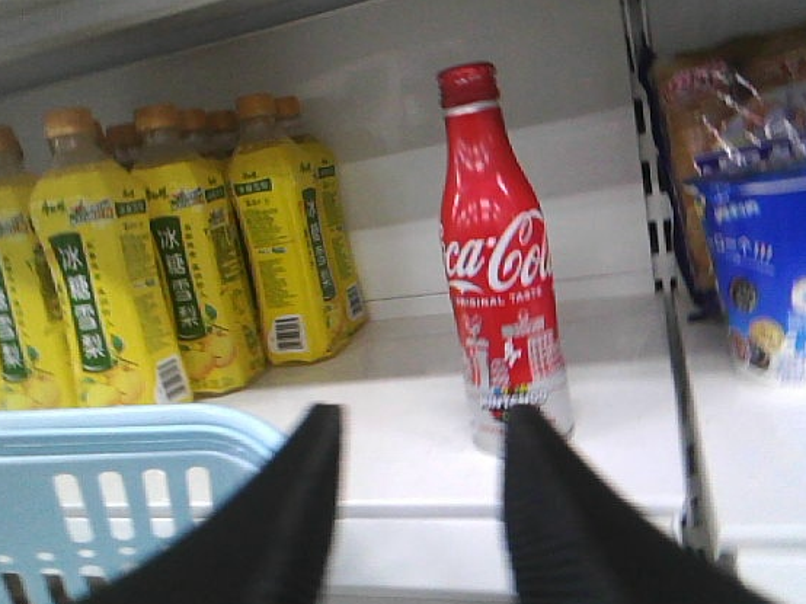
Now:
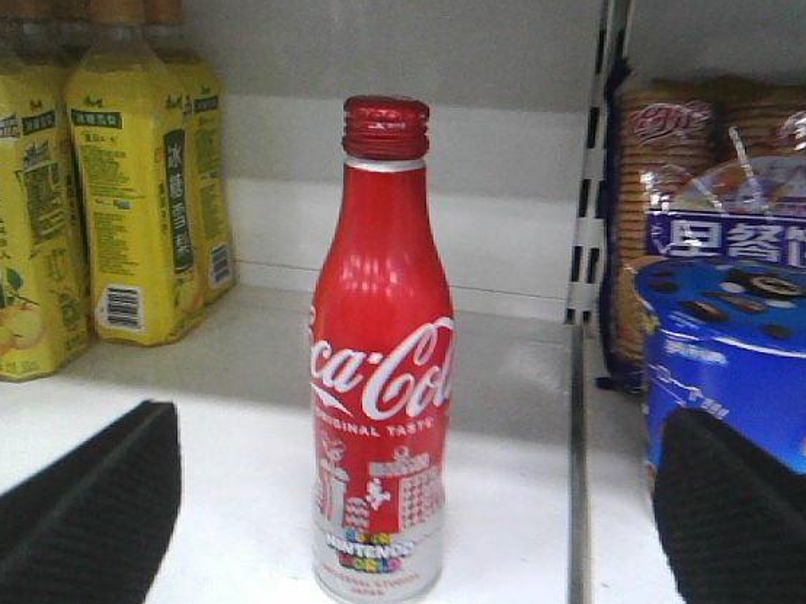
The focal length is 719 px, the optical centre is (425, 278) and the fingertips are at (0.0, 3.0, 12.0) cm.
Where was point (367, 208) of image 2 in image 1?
[465, 140]
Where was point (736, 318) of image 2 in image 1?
[761, 173]
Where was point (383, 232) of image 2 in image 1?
[479, 153]
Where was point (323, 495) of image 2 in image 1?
[472, 369]
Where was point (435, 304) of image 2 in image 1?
[527, 200]
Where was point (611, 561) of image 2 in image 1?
[711, 405]
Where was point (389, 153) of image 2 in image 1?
[473, 97]
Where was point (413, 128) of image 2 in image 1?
[487, 79]
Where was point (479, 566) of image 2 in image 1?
[605, 425]
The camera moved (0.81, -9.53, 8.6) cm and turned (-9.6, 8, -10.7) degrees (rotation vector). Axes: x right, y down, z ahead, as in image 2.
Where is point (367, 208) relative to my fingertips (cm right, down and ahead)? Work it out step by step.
Match in image 1: (465, 140)
Lens distortion: small
Without the rotation = (465, 140) rotated by (9.6, -8, 10.7) degrees = (402, 11)
Shift in y = 11 - 208 = -197 px
Pixels from centre = 11 - 278 = -267 px
Depth = (focal length · move down - pixels from centre · move ahead) / shift = (719 · (-9.53) - (-267) · 8.6) / (-197) = (-6852.07 - (-2296.2)) / (-197) = -4555.87 / (-197) = 23.1 cm
Right of the camera = (x - centre x) · depth / focal length = (367 - 425) · 23.1 / 719 = -1.9 cm
Down from the camera = (y - centre y) · depth / focal length = (208 - 278) · 23.1 / 719 = -2.2 cm
From the fingertips = (right, down, depth) - fingertips = (-1.9, -2.2, 23.1) - (0.0, 3.0, 12.0) = (-1.9, -5.2, 11.1) cm
Between the fingers? no
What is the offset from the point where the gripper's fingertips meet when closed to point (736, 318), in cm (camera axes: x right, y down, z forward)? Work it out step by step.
Match in image 1: (761, 173)
Lens distortion: small
Without the rotation = (761, 173) rotated by (9.6, -8, 10.7) degrees = (678, 110)
Shift in y = 110 - 318 = -208 px
Pixels from centre = 110 - 278 = -168 px
Depth = (focal length · move down - pixels from centre · move ahead) / shift = (719 · (-9.53) - (-168) · 8.6) / (-208) = (-6852.07 - (-1444.8)) / (-208) = -5407.27 / (-208) = 26.0 cm
Right of the camera ≈ 11.1 cm
Down from the camera ≈ 1.4 cm
From the fingertips = (right, down, depth) - fingertips = (11.1, 1.4, 26.0) - (0.0, 3.0, 12.0) = (11.1, -1.6, 14.0) cm
Between the fingers? no
